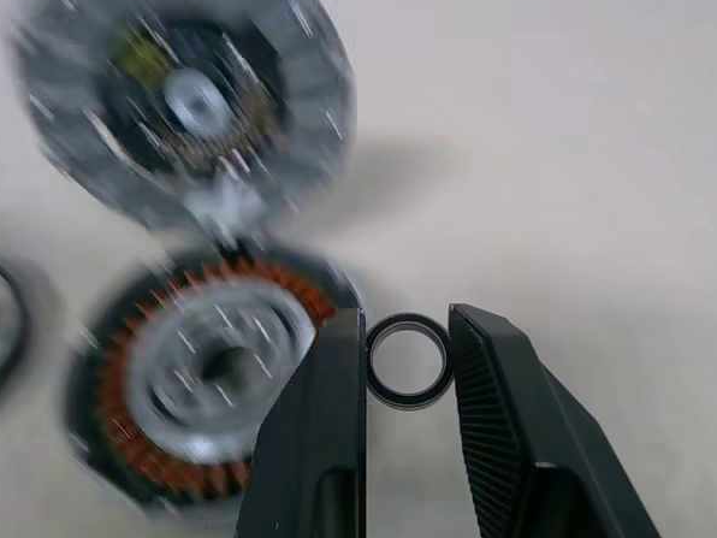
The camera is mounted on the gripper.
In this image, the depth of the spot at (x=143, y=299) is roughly 164 millimetres.
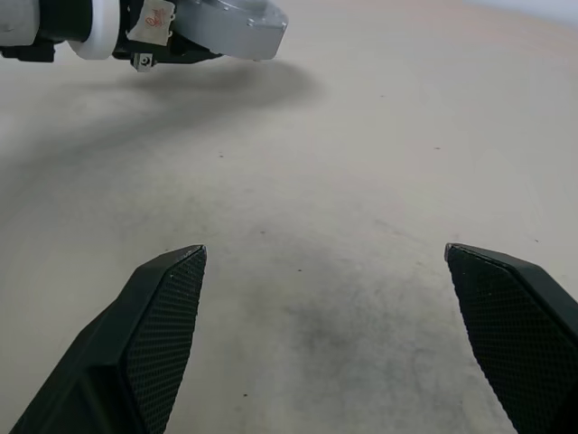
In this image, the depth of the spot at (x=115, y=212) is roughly 202 millimetres.
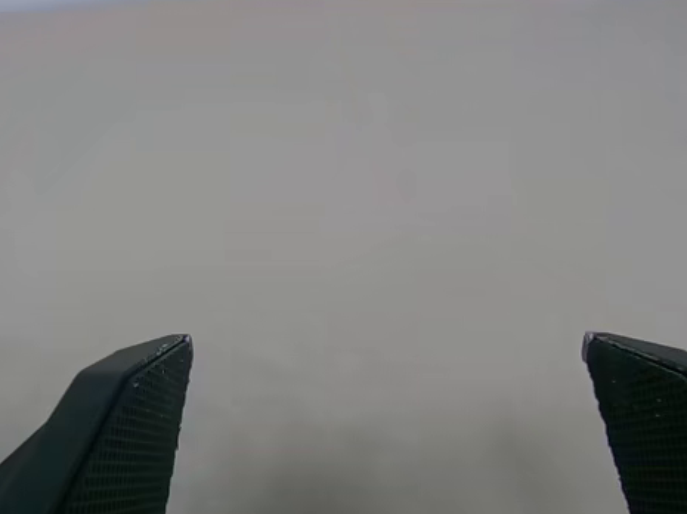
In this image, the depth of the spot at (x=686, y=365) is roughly 79 millimetres.
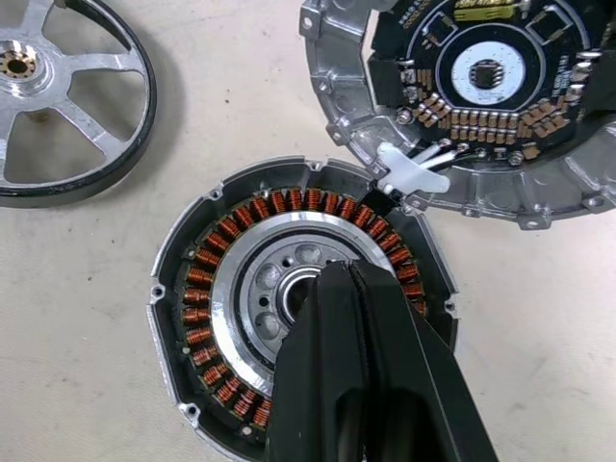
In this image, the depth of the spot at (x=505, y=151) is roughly 102 millimetres.
